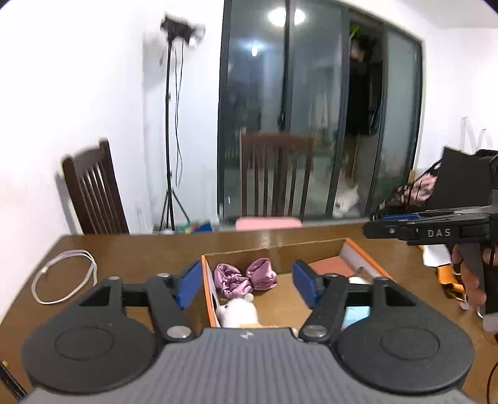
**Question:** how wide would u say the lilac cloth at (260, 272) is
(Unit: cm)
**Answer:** 4.6 cm

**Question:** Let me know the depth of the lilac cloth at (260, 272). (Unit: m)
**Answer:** The depth is 0.421 m.

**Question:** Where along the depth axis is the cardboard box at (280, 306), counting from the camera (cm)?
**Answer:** Depth: 40.6 cm.

